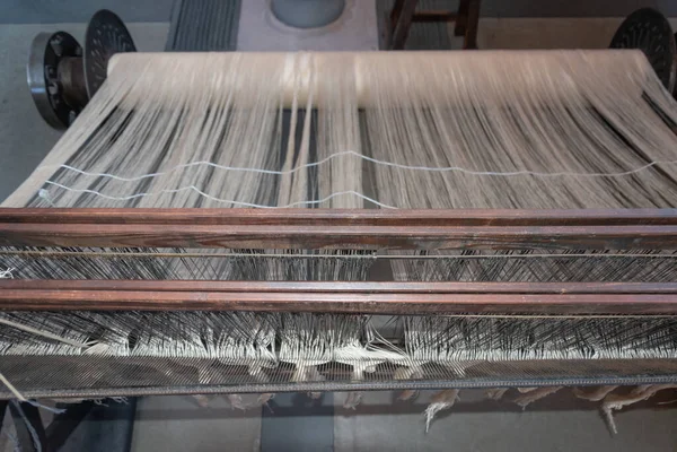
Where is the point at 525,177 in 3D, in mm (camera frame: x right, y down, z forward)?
(463, -119, 1115)

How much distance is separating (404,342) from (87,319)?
2.23 ft

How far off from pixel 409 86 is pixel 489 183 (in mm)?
415

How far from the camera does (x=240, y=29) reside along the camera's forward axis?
2.14 metres

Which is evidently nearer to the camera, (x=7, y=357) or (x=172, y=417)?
(x=7, y=357)

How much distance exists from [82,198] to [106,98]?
15.2 inches

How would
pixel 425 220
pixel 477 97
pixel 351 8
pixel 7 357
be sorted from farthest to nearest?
1. pixel 351 8
2. pixel 477 97
3. pixel 7 357
4. pixel 425 220

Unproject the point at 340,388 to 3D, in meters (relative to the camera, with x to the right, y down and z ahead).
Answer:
(0.00, 0.32, 0.90)

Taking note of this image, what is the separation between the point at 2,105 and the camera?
225cm

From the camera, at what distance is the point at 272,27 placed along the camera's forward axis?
2121 millimetres

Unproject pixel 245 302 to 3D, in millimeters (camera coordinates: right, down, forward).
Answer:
(-151, 123, 729)

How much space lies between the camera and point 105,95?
1.30 m

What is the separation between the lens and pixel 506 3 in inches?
96.1

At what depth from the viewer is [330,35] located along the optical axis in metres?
2.10

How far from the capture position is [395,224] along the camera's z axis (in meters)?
0.75

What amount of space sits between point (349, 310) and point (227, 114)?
0.80 meters

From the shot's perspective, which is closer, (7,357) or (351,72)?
(7,357)

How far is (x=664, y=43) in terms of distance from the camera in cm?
142

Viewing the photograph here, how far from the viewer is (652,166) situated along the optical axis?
114cm

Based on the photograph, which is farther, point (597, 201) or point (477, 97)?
point (477, 97)

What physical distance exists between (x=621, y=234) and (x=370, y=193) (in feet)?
1.88

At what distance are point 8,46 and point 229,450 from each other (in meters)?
2.36

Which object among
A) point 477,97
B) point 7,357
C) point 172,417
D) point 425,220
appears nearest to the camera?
point 425,220
